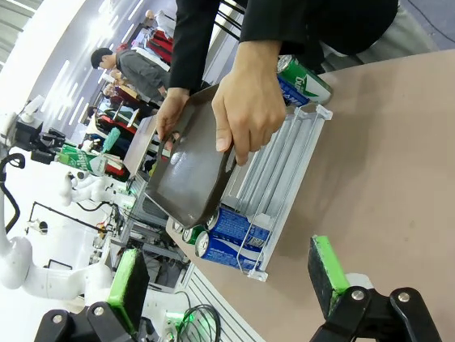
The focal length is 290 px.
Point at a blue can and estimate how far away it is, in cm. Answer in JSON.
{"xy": [227, 225], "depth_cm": 54.0}
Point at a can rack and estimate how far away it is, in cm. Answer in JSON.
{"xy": [265, 190], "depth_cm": 67.9}
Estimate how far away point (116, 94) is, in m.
3.72
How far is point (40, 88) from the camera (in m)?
3.47
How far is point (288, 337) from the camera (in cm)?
45.0
